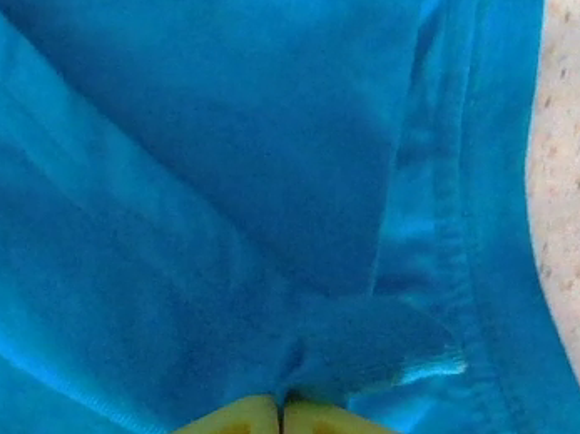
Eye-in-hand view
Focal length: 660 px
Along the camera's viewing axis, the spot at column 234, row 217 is 16.3 centimetres out.
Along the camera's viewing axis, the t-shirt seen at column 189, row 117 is 16.7 centimetres out.
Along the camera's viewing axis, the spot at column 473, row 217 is 15.7 centimetres out.
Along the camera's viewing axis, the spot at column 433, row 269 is 15.7 centimetres out.
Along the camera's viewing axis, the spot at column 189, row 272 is 16.0 centimetres out.
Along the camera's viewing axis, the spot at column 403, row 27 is 16.0 centimetres out.
